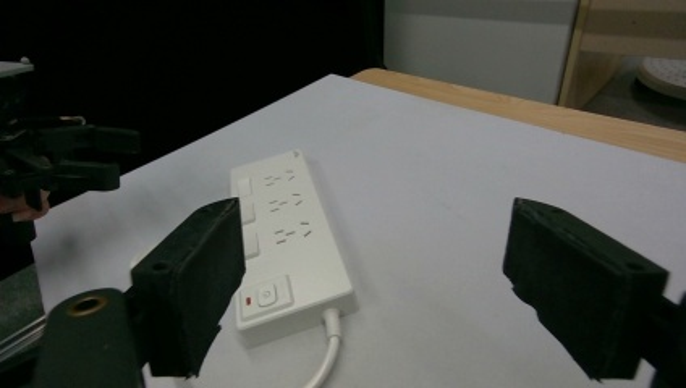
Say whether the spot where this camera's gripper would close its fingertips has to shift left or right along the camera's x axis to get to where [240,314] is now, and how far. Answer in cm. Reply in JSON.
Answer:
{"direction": "left", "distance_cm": 8.0}

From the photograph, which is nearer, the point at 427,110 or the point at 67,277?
the point at 67,277

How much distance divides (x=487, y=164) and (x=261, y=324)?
0.897 ft

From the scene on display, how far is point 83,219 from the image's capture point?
0.421 meters

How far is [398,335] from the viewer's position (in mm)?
240

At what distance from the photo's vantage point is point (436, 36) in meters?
1.569

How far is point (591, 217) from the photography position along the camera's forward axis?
289 millimetres

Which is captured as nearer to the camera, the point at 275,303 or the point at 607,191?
the point at 275,303

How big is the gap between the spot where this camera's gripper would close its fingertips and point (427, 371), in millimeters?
155

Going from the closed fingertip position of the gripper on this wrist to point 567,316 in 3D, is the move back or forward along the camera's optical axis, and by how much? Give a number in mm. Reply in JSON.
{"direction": "back", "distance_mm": 35}

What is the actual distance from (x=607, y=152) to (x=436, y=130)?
0.178 metres

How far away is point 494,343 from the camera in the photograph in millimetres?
224

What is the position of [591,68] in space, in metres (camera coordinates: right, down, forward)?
(1.004, -0.504, 1.406)

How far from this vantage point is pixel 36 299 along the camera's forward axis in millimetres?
1277

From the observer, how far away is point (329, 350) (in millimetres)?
230

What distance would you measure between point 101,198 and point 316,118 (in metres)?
0.306

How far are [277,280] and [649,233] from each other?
286 millimetres

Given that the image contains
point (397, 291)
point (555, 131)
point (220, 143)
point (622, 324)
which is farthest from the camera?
point (220, 143)

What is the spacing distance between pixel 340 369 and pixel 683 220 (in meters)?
0.285

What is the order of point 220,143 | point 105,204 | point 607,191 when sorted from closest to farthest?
1. point 607,191
2. point 105,204
3. point 220,143

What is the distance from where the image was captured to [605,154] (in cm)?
34.9

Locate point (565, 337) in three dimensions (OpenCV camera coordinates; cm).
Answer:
(5.0, 3.2, 7.8)

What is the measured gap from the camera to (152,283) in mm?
64

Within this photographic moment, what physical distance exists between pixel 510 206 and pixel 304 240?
0.186 m

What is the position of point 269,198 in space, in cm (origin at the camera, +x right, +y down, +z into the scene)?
(-7.2, 0.4, 34.8)

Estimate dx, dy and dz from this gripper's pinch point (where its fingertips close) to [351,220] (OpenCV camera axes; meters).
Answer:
(0.000, 0.019, 0.226)

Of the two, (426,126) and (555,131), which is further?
(426,126)
